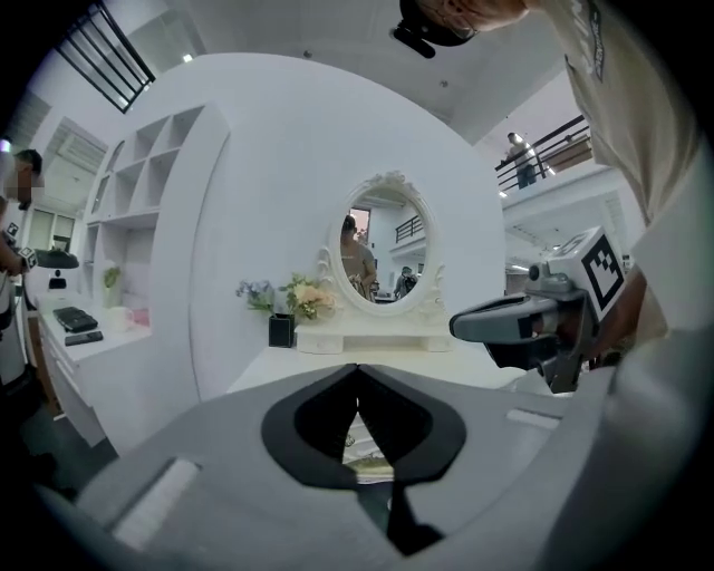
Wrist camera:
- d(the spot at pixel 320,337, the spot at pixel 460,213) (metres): 1.05
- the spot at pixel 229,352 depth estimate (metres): 0.71
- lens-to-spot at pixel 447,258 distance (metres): 0.87
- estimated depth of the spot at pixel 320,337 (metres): 0.61
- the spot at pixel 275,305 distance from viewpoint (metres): 0.69
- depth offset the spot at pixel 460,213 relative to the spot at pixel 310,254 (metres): 0.14
